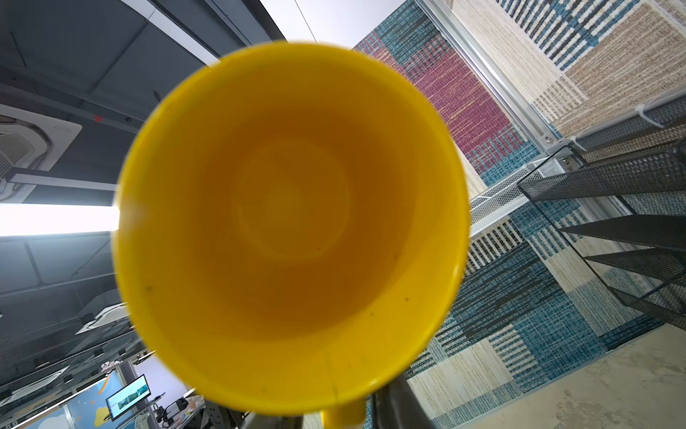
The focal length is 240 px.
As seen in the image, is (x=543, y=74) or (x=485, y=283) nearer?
(x=543, y=74)

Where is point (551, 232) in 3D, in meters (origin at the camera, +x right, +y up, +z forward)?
(0.531, -0.047, 0.601)

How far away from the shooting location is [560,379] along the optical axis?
527 mm

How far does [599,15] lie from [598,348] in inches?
25.79

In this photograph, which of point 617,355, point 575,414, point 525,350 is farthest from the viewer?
point 525,350

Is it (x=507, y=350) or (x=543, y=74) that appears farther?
(x=507, y=350)

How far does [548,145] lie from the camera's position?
573 mm

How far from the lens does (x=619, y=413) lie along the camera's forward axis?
414mm

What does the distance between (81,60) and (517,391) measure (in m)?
3.032

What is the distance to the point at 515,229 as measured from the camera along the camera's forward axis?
24.43 inches

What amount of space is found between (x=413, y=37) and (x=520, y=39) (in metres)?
0.280

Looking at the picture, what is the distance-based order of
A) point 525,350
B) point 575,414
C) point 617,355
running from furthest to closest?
1. point 525,350
2. point 617,355
3. point 575,414

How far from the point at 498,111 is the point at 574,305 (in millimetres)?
485

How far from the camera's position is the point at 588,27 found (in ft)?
1.227

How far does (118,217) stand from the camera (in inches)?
2.21

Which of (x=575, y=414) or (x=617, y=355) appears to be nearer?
(x=575, y=414)

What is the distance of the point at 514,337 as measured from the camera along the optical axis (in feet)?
2.026

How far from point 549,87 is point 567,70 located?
6.0 cm

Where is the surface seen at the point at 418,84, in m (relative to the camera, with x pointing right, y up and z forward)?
(0.222, 0.333, 0.677)

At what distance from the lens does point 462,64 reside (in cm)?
65.0

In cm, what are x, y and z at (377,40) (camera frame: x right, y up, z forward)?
(11.3, 46.7, 70.5)

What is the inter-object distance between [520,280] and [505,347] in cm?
16.6

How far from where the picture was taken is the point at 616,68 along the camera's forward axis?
374mm
